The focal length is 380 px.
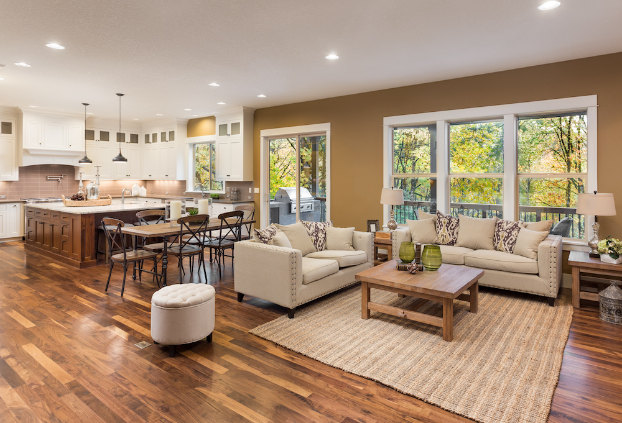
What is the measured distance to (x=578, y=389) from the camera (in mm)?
2400

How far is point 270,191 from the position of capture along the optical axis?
307 inches

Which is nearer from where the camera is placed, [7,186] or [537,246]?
[537,246]

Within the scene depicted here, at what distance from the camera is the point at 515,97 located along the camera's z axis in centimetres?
499

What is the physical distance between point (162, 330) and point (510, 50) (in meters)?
4.48

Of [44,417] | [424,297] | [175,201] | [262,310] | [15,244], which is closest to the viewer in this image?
[44,417]

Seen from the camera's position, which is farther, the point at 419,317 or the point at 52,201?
the point at 52,201

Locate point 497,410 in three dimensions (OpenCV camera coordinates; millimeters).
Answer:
(1061, 1130, 2172)

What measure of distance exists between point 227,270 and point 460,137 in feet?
12.9

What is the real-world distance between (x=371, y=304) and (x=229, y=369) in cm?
147

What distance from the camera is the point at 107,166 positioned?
9.48 m

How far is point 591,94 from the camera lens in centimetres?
452

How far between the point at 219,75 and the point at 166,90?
4.57 feet

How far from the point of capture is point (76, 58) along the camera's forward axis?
181 inches

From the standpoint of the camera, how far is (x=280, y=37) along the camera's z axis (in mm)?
3898

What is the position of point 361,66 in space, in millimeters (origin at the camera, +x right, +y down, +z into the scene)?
(646, -1846, 4875)

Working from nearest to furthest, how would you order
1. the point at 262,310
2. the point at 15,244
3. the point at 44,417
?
the point at 44,417, the point at 262,310, the point at 15,244

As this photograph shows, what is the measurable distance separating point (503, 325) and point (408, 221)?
81.7 inches

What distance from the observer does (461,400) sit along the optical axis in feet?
7.42

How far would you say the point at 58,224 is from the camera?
6.17m

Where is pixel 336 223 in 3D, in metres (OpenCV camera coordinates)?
(0.45, 0.22, 6.79)

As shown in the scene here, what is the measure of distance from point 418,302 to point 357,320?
829mm

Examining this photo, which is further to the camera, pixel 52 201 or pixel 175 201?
pixel 52 201
